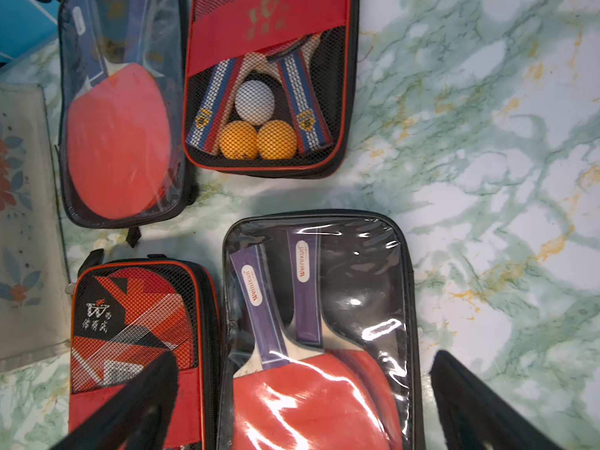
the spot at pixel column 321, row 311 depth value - 232 mm.
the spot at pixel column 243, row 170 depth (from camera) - 254 mm.
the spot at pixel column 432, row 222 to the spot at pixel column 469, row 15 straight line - 189 mm.
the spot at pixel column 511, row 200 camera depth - 227 mm.
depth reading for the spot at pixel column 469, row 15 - 245 mm.
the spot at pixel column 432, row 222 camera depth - 240 mm.
